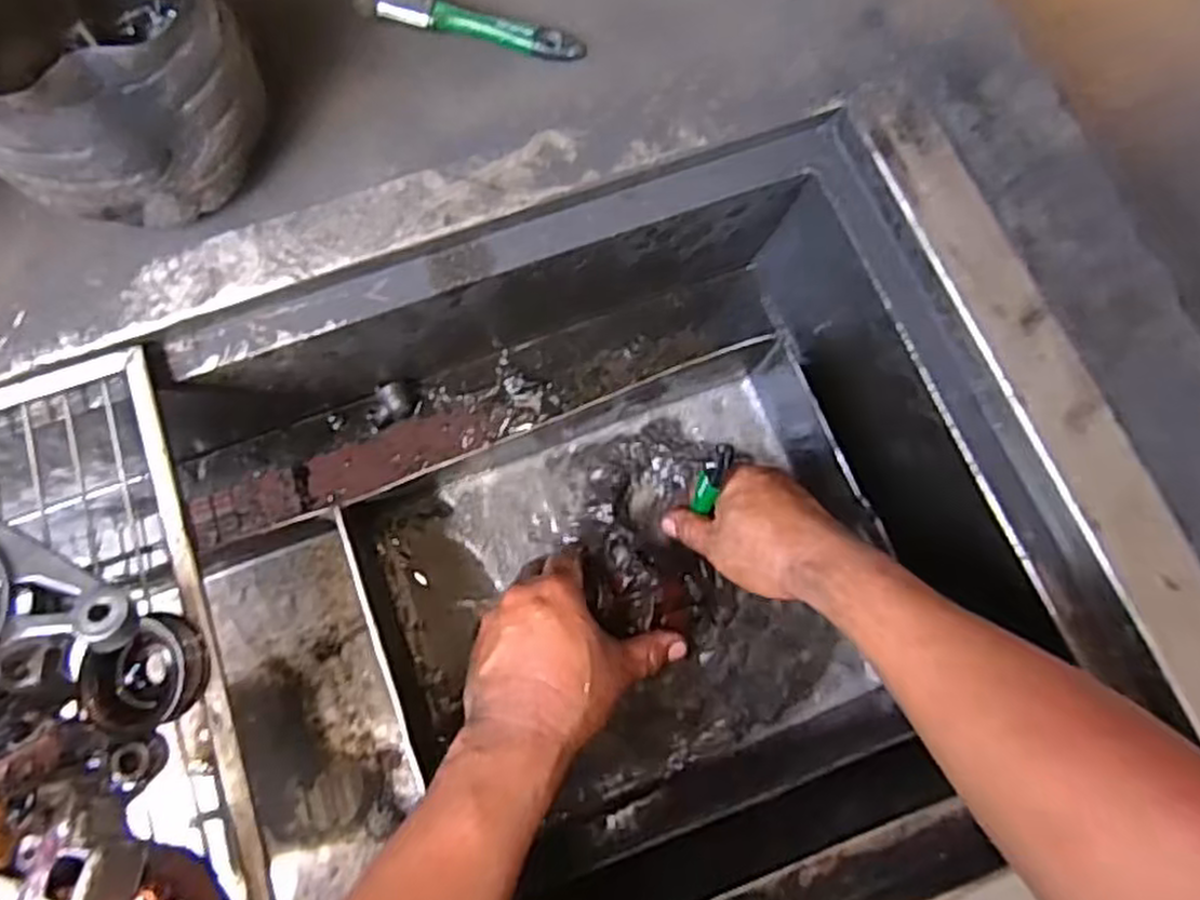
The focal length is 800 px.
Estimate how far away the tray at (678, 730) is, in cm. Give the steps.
Endpoints: (395, 720), (878, 520)
Real size ≈ 38.3 cm
Size in pixels = √((878 - 395)² + (720 - 520)²) = 523 px
Depth = focal length · real size / size in pixels = 800 · 38.3 / 523 = 58.6 cm
